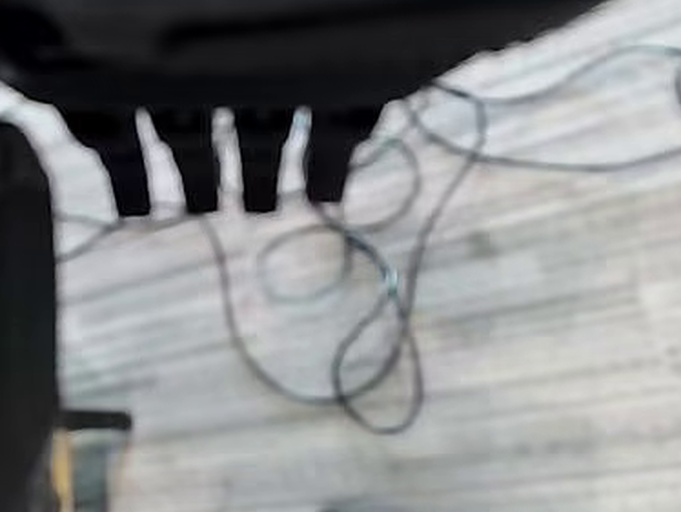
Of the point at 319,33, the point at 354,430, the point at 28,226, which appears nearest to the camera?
the point at 319,33

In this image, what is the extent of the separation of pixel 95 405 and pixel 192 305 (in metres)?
0.176

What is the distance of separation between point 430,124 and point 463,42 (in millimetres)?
583

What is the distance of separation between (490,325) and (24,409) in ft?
1.716

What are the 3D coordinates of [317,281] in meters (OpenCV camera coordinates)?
(-0.029, 0.028, 0.616)

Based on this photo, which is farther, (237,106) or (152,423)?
(152,423)

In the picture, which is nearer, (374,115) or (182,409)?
(374,115)

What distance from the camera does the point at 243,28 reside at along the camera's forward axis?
5.3 centimetres

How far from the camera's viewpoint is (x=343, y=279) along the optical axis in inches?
24.00

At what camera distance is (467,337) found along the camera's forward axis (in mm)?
567

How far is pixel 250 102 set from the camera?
6.8 centimetres

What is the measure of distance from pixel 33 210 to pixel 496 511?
0.543 m

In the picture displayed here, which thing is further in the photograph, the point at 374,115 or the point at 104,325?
the point at 104,325

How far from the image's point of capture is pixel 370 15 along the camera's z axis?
53 mm

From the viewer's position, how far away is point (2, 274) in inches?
2.80

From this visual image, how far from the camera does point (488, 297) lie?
571mm

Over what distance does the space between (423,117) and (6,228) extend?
1.948ft

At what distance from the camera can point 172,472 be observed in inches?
24.04

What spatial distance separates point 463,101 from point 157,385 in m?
0.481

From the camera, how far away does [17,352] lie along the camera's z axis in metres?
0.076

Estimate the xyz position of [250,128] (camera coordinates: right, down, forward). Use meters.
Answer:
(-0.017, -0.023, 0.096)

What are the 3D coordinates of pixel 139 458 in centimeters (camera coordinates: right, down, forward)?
(-23.5, 23.5, 62.4)

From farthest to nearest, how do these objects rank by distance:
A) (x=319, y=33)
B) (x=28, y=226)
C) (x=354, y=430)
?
(x=354, y=430) > (x=28, y=226) > (x=319, y=33)
